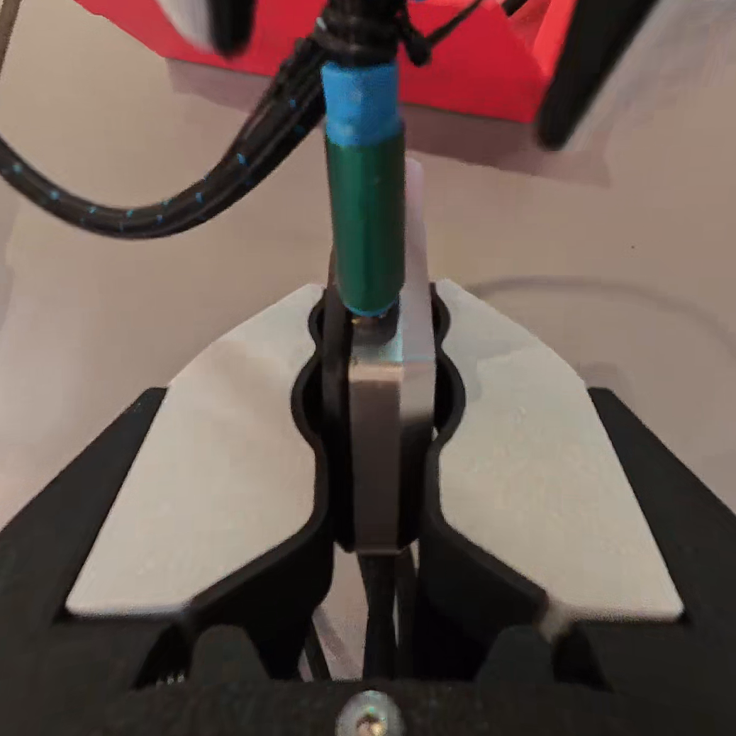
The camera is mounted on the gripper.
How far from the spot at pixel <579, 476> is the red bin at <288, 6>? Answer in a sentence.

A straight line from the red bin at <288, 6> to the spot at pixel <579, 476> would be 23.2 cm long.

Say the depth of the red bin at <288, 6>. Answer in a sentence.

Relative to the camera, the red bin at <288, 6> sits at a depth of 22.9 cm.

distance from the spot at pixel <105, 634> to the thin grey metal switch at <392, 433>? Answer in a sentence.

A string stretched from the spot at pixel <105, 634> to the thin grey metal switch at <392, 433> would measure 4.4 cm.

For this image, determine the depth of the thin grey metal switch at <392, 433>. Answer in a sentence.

From the look of it, the thin grey metal switch at <392, 433> is 8.7 cm from the camera.

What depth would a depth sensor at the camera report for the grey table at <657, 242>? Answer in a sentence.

Relative to the camera, the grey table at <657, 242> sits at a depth of 24.7 cm.

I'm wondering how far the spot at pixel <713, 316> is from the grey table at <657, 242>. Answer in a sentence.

Between the grey table at <657, 242> and the spot at pixel <713, 316>, the distance is 4.0 cm.

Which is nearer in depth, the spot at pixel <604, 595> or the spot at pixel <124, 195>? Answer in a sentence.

Of the spot at pixel <604, 595> and the spot at pixel <124, 195>, the camera is closer to the spot at pixel <604, 595>.

